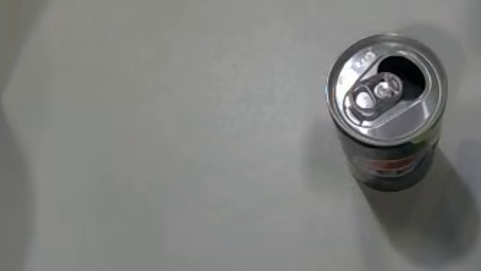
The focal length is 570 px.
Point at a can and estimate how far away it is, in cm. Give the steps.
Position in the image: (389, 107)
Edges: (330, 111), (442, 111)
Apparent size = 442 − 330 = 112 px
Physical size ≈ 4.8 cm
Distance from the camera = focal length × physical size / apparent size = 570 × 4.8 / 112 = 24.4 cm
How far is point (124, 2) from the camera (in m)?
0.417
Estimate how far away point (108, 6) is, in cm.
41.9
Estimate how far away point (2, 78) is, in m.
0.420
